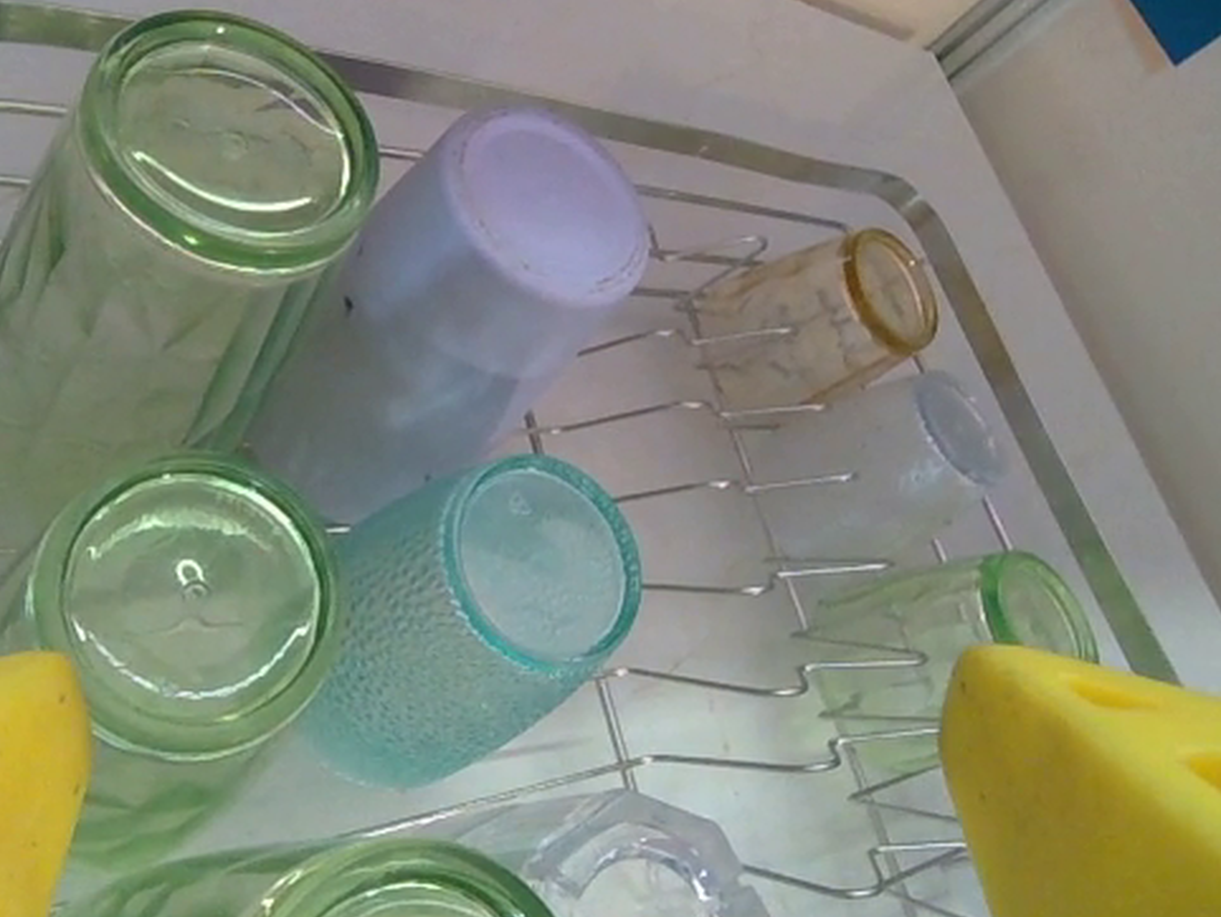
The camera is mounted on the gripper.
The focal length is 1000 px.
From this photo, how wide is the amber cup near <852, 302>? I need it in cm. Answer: 6.5 cm
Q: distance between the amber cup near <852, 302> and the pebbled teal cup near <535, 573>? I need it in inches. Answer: 8.8 in
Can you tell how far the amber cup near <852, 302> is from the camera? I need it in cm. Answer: 39.7 cm
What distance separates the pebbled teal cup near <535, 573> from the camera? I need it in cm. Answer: 22.9 cm
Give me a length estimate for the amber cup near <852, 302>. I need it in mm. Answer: 112 mm
